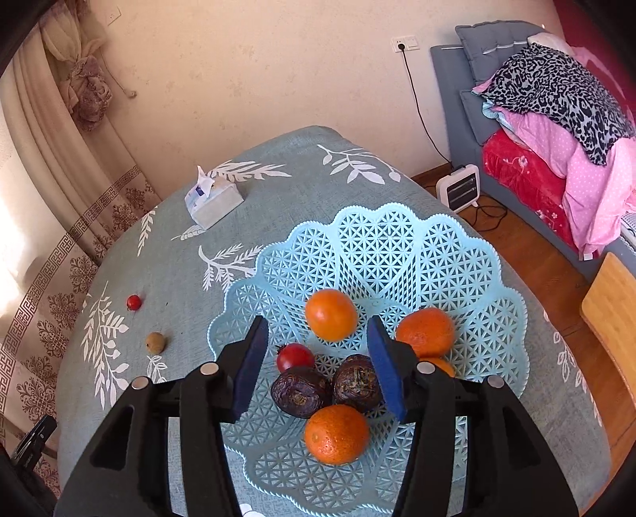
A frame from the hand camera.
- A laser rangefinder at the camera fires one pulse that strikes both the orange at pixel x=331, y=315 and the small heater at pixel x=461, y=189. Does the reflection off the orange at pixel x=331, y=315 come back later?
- No.
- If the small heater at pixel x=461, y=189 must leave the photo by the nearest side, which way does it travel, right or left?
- Right.
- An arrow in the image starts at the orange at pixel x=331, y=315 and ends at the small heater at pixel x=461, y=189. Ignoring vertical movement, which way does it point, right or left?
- Right.
